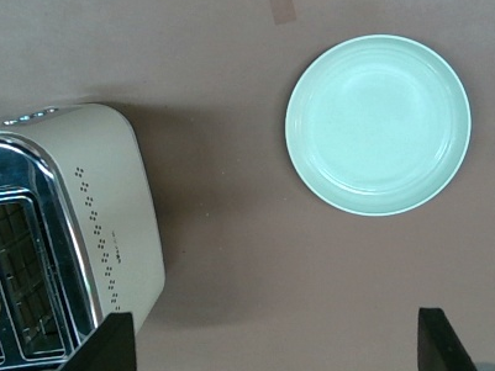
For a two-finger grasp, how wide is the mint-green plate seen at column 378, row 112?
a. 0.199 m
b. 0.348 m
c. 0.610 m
a
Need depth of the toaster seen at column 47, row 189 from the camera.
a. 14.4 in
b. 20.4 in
a
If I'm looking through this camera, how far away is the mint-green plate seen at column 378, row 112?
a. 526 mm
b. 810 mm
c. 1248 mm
a
